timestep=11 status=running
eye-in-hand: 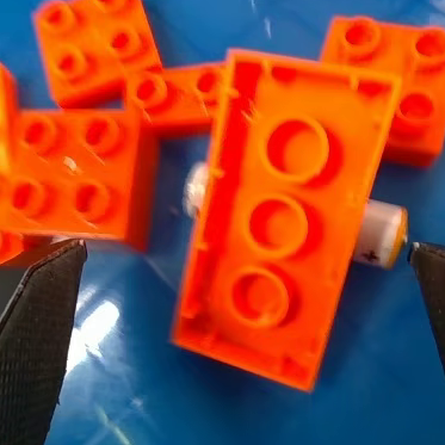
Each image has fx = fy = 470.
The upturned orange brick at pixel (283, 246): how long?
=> 2.6 inches
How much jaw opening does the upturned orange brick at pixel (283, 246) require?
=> 1.2 inches
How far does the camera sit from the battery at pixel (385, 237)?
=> 4.0 inches
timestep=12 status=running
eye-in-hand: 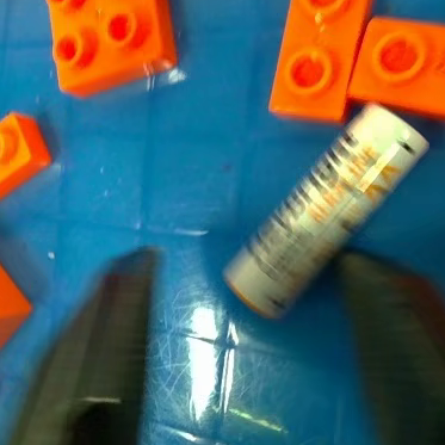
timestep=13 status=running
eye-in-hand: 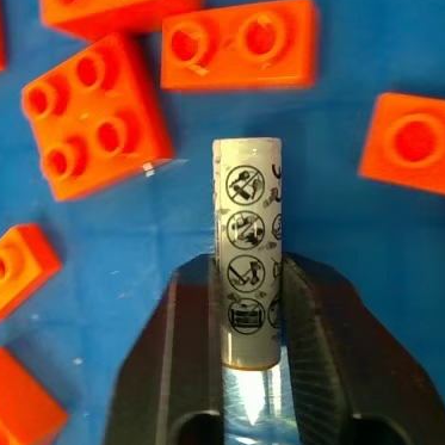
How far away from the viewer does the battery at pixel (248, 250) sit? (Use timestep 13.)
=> 3.7 inches
